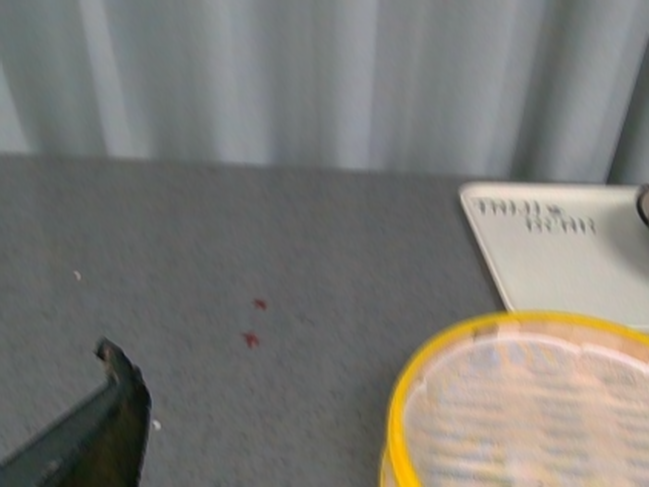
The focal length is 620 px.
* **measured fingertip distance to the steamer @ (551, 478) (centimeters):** 29.7
